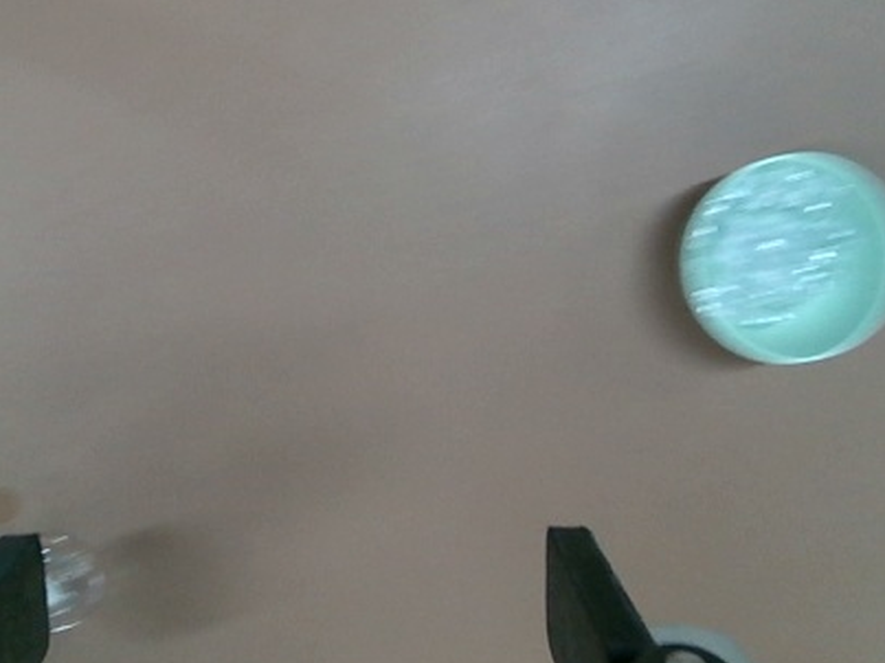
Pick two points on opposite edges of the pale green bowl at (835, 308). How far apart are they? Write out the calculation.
Actual size ≈ 13.6 cm
Opposite edges: (796, 154), (796, 363)
Size in the image = 363 - 154 = 209 px
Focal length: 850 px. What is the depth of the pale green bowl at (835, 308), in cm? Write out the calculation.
Distance from the camera = focal length · actual size / size in the image = 850 · 13.6 / 209 = 55.3 cm
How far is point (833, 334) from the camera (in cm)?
55.3
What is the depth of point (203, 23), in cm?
59.2
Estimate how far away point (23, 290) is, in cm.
60.4
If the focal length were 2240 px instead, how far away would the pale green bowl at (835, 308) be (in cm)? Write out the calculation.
Distance from the camera = focal length · actual size / size in the image = 2240 · 13.6 / 209 = 145.8 cm
